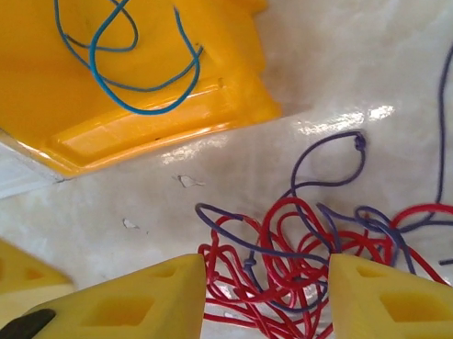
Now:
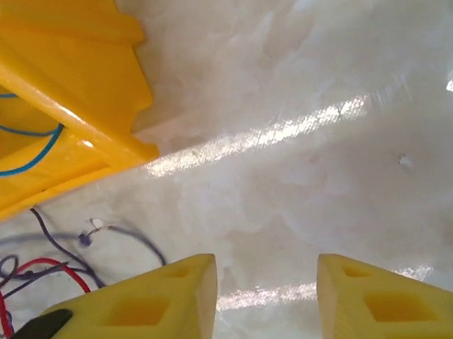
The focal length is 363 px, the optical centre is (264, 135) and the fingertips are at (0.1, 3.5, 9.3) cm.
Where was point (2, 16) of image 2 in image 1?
out of view
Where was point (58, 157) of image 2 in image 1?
[191, 104]
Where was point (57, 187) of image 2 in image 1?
[169, 138]
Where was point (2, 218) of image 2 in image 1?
[110, 163]
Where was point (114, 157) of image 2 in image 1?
[243, 110]
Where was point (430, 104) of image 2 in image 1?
out of view
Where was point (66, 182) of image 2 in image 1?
[181, 133]
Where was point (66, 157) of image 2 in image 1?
[196, 105]
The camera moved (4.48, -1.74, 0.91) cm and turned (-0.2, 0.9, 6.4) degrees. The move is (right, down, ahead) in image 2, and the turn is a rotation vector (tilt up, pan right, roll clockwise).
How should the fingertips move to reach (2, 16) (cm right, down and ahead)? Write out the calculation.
Same point in image 1: out of view, so can't triangulate
Estimated depth ~ 9.4 cm
Right of the camera = (x - centre x) * depth / focal length = (2 - 264) * 9.4 / 363 = -6.8 cm
Down from the camera = (y - centre y) * depth / focal length = (16 - 135) * 9.4 / 363 = -3.1 cm
Offset = (right, down, depth) - fingertips = (-6.8, -3.1, 9.4) - (0.1, 3.5, 9.3) = (-6.9, -6.6, 0.1) cm
Between the fingers? no
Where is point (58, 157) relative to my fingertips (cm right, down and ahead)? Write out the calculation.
Same point in image 1: (191, 104)
Lens distortion: small
Without the rotation = (191, 104) rotated by (0.2, -0.9, -6.4) degrees = (182, 111)
Shift in x = 182 - 58 = 124 px
Pixels from centre = 182 - 264 = -82 px
Depth = (focal length * move right - pixels from centre * move ahead) / shift = (363 * 4.48 - (-82) * 0.91) / 124 = (1626.24 - (-74.62)) / 124 = 1700.86 / 124 = 13.7 cm
Right of the camera = (x - centre x) * depth / focal length = (58 - 264) * 13.7 / 363 = -7.8 cm
Down from the camera = (y - centre y) * depth / focal length = (157 - 135) * 13.7 / 363 = 0.8 cm
Offset = (right, down, depth) - fingertips = (-7.8, 0.8, 13.7) - (0.1, 3.5, 9.3) = (-7.9, -2.7, 4.4) cm
Between the fingers? no
